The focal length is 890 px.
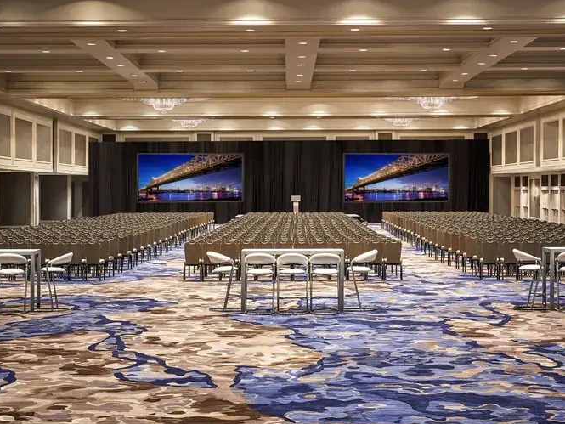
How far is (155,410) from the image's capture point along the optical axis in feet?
18.7

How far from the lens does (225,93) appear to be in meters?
25.1

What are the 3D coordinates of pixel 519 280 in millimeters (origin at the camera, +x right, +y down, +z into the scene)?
(3824, 1110, 14243)

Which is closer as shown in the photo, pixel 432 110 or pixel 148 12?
pixel 148 12

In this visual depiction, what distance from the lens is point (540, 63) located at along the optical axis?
2122cm

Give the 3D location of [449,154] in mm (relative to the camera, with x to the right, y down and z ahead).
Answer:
(7516, -2607, 39851)

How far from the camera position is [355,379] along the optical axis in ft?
21.9

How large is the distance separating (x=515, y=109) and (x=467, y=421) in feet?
88.9

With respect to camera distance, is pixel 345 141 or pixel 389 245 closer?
pixel 389 245

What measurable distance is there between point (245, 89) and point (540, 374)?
19.2 metres

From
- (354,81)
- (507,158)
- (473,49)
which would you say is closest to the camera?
(473,49)

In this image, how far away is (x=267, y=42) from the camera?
1855cm

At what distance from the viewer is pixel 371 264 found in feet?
48.1

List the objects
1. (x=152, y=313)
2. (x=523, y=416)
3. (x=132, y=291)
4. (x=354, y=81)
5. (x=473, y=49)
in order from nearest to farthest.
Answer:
1. (x=523, y=416)
2. (x=152, y=313)
3. (x=132, y=291)
4. (x=473, y=49)
5. (x=354, y=81)

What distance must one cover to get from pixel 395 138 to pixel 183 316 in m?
32.9

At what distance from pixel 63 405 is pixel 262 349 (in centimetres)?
237

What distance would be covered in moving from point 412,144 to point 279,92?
1573 cm

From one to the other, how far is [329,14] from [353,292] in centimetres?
470

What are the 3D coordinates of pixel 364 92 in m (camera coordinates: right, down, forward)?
(2.32, -3.38, 24.92)

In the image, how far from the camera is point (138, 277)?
608 inches

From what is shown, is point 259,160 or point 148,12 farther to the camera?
point 259,160

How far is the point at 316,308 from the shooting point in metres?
10.7

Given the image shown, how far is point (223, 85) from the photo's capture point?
82.2 ft
